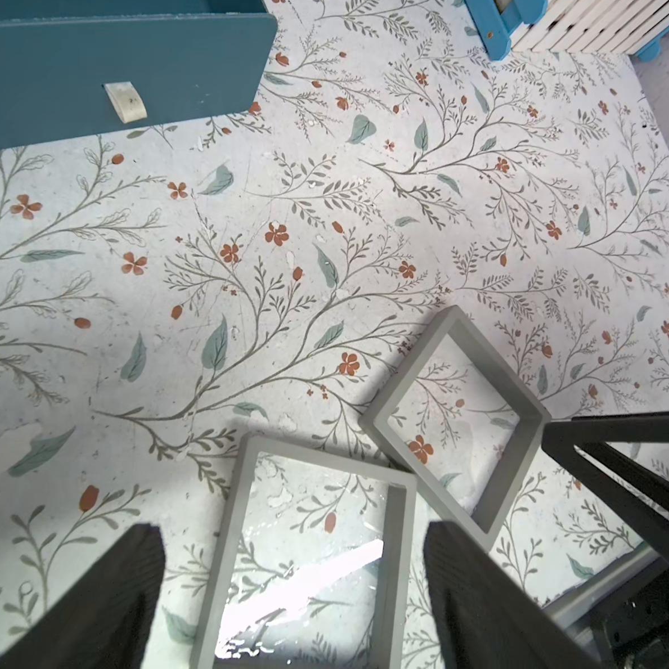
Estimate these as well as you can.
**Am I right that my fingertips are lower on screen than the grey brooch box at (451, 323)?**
yes

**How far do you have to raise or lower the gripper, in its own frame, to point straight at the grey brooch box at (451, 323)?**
3.2 cm down

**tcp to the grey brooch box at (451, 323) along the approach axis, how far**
approximately 18.1 cm

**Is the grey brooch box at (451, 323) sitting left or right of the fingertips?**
right

